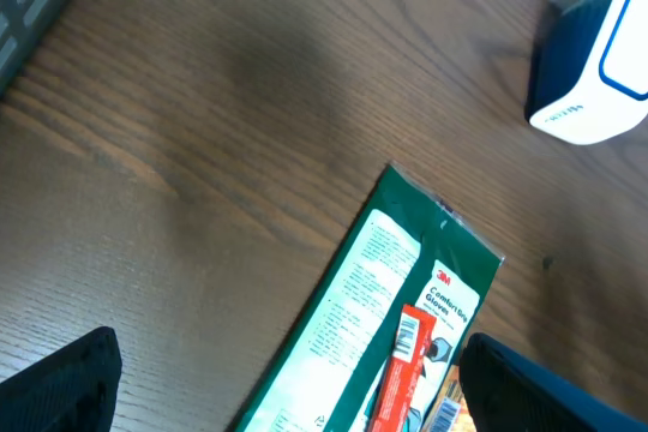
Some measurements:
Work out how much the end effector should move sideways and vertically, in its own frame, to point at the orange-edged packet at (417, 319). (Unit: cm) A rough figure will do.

10 right, 13 down

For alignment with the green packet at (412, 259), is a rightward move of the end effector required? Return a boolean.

True

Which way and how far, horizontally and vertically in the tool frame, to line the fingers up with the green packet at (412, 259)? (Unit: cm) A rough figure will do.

10 right, 9 down

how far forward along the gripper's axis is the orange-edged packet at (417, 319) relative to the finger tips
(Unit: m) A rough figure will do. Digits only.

0.17

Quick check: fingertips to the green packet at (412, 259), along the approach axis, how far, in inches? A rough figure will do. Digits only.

8

